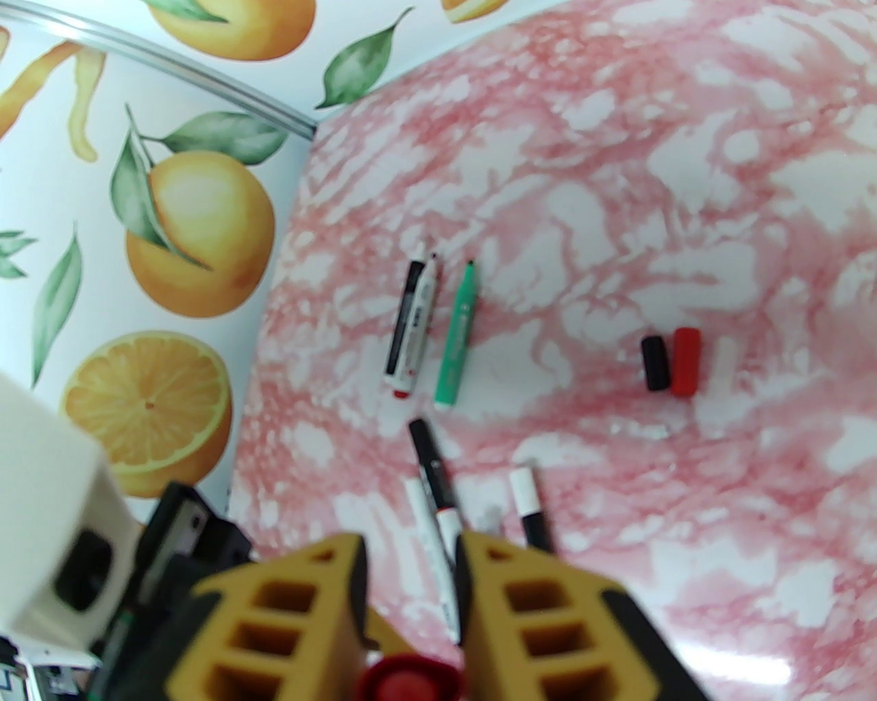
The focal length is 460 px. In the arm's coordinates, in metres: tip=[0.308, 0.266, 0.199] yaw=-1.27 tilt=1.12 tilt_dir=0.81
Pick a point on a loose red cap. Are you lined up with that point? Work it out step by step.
Loose red cap: pixel (686, 361)
Spot straight below the gripper: (422, 556)
Offset right in the image: about 0.030 m
Offset up in the image: about 0.081 m
Image right, in the arm's axes = (cos(yaw), sin(yaw)) = (cos(-1.27), sin(-1.27)) = (0.296, -0.955)
Image up, in the arm's axes = (-sin(yaw), cos(yaw)) = (0.955, 0.296)
Move = offset right * image right + offset up * image up = 0.030 * (0.296, -0.955) + 0.081 * (0.955, 0.296) = (0.086, -0.005) m
Target = tip + move = (0.308, 0.266) + (0.086, -0.005) = (0.394, 0.261) m
Distance to move = sqrt(0.086^2 + (-0.005)^2) = 0.086 m
Lined up (within 0.02 m)? 0.086 >= 0.02, so no
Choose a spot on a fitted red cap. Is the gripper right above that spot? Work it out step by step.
Fitted red cap: pixel (408, 681)
Spot straight below the gripper: (422, 556)
Offset right in the image: about 0.018 m, after correcting for the viewing angle (in raw pixels, the point is left of the landing spot)
Offset up in the image: about -0.020 m
Image right, in the arm's axes = (cos(yaw), sin(yaw)) = (cos(-1.27), sin(-1.27)) = (0.296, -0.955)
Image up, in the arm's axes = (-sin(yaw), cos(yaw)) = (0.955, 0.296)
Move = offset right * image right + offset up * image up = 0.018 * (0.296, -0.955) + (-0.020) * (0.955, 0.296) = (-0.014, -0.023) m
Target = tip + move = (0.308, 0.266) + (-0.014, -0.023) = (0.294, 0.243) m
Distance to move = sqrt((-0.014)^2 + (-0.023)^2) = 0.027 m
Lined up (within 0.02 m)? 0.027 >= 0.02, so no
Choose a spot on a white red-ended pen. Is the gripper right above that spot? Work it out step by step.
White red-ended pen: pixel (420, 329)
Spot straight below the gripper: (422, 556)
Offset right in the image: about -0.176 m
Offset up in the image: about 0.170 m
Image right, in the arm's axes = (cos(yaw), sin(yaw)) = (cos(-1.27), sin(-1.27)) = (0.296, -0.955)
Image up, in the arm's axes = (-sin(yaw), cos(yaw)) = (0.955, 0.296)
Move = offset right * image right + offset up * image up = -0.176 * (0.296, -0.955) + 0.170 * (0.955, 0.296) = (0.110, 0.218) m
Target = tip + move = (0.308, 0.266) + (0.110, 0.218) = (0.418, 0.484) m
Distance to move = sqrt(0.110^2 + 0.218^2) = 0.244 m
Lined up (within 0.02 m)? 0.244 >= 0.02, so no
